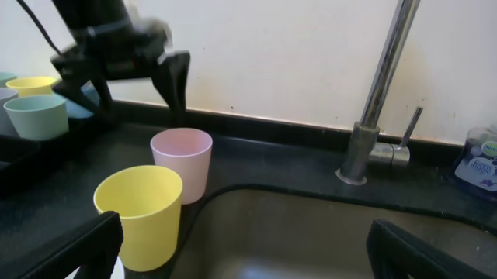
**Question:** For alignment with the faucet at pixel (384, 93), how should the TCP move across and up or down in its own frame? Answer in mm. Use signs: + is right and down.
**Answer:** (182, 31)

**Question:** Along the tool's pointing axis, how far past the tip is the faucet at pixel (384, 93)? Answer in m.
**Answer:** 0.26

